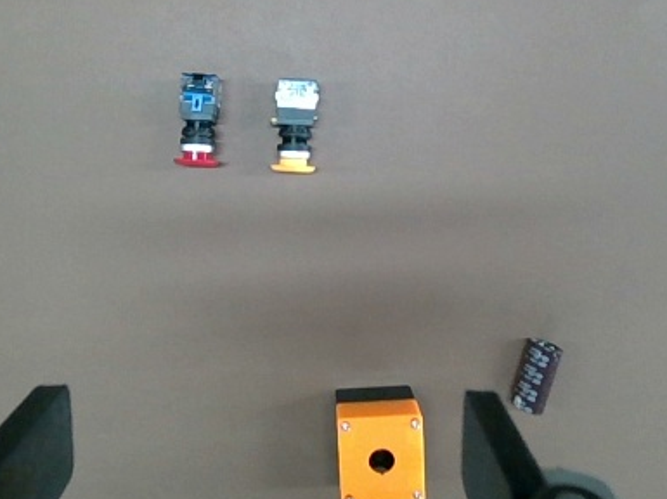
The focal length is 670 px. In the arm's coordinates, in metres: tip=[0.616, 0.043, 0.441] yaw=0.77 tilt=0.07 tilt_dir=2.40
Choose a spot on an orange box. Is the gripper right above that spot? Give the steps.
Orange box: at (380, 425)
Going straight down, the gripper lands at: (303, 209)
Offset right in the image ≈ 0.062 m
Offset up in the image ≈ -0.177 m
Image right, in the arm's axes = (cos(yaw), sin(yaw)) = (cos(0.77), sin(0.77)) = (0.718, 0.696)
Image up, in the arm's axes = (-sin(yaw), cos(yaw)) = (-0.696, 0.718)
Move = offset right × image right + offset up × image up = 0.062 × (0.718, 0.696) + (-0.177) × (-0.696, 0.718) = (0.168, -0.084) m
Target = tip + move = (0.616, 0.043) + (0.168, -0.084) = (0.784, -0.041) m
Length of the move = √(0.168² + (-0.084)²) = 0.188 m
Lined up (within 0.02 m)? 0.188 ≥ 0.02, so no
